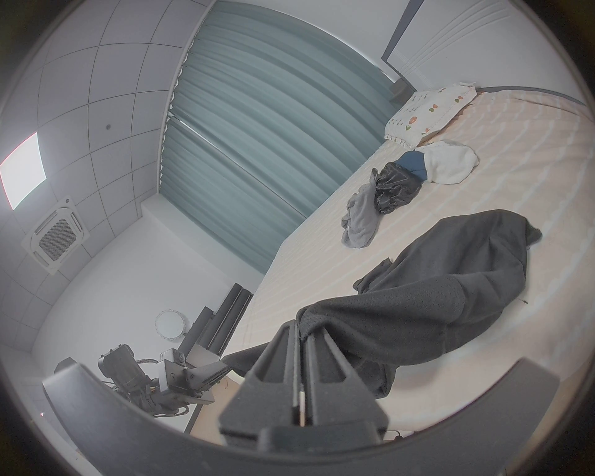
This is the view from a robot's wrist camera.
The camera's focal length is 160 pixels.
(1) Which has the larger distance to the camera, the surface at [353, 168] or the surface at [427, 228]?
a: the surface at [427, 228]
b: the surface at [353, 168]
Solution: b: the surface at [353, 168]
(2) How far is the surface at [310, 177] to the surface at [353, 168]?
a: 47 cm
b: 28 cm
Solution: a: 47 cm
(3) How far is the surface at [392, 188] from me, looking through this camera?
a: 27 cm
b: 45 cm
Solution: b: 45 cm
